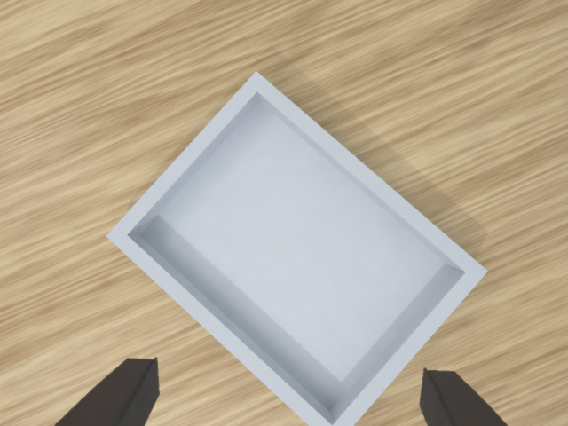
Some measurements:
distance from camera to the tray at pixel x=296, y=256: 0.214 m
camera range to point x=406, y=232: 0.213 m
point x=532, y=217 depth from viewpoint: 0.214 m
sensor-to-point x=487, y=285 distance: 0.213 m
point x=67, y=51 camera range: 0.229 m
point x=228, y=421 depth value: 0.213 m
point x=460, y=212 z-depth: 0.216 m
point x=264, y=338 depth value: 0.212 m
